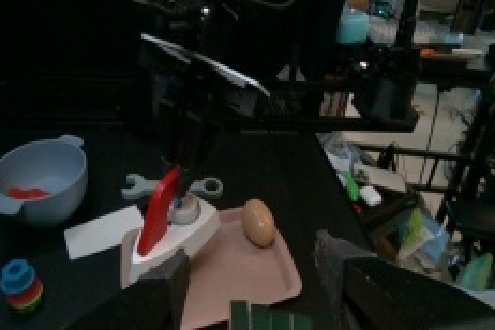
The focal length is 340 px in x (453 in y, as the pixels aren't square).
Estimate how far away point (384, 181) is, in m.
0.903
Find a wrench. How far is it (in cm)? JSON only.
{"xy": [208, 189], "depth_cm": 55.3}
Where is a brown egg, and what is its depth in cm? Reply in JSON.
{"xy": [258, 223], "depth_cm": 46.9}
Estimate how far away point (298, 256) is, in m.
0.481
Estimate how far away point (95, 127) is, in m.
0.635
